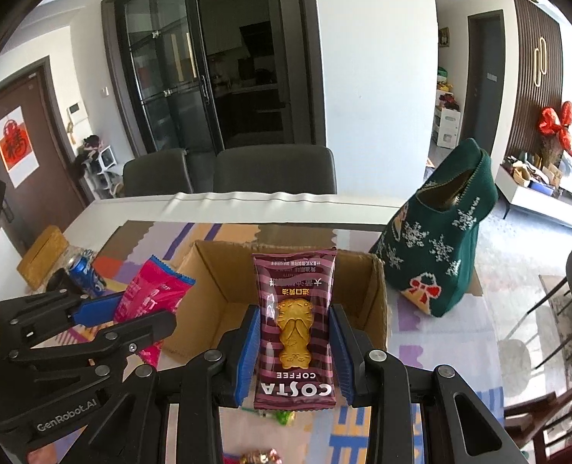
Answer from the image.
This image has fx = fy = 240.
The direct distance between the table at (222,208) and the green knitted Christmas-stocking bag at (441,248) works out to 54 cm.
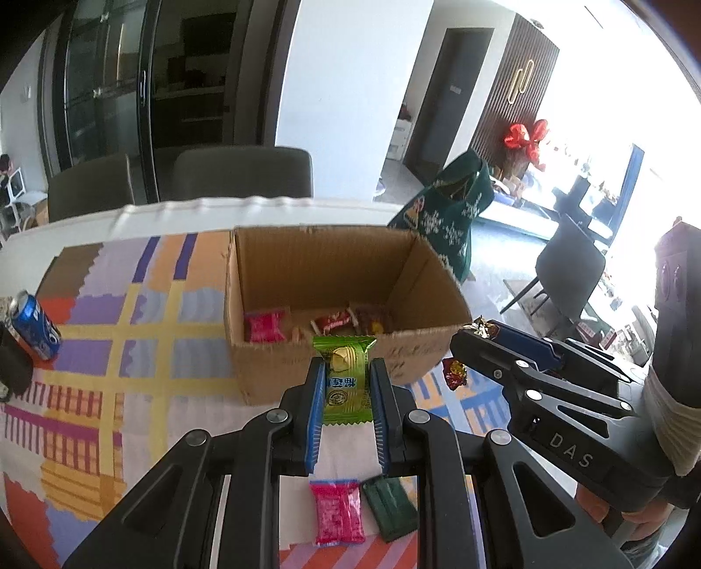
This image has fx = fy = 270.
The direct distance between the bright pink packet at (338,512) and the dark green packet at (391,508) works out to 6 cm.
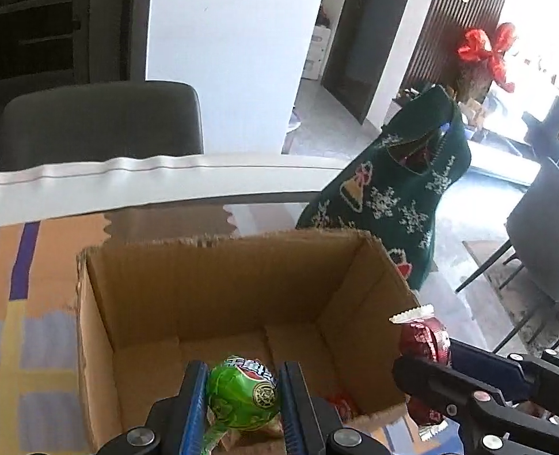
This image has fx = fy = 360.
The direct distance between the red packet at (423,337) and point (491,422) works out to 5 cm.
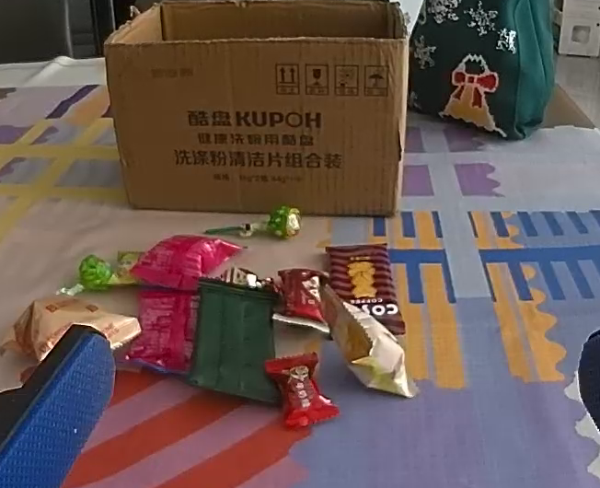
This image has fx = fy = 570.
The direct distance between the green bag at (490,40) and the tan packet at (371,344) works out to 39 cm.
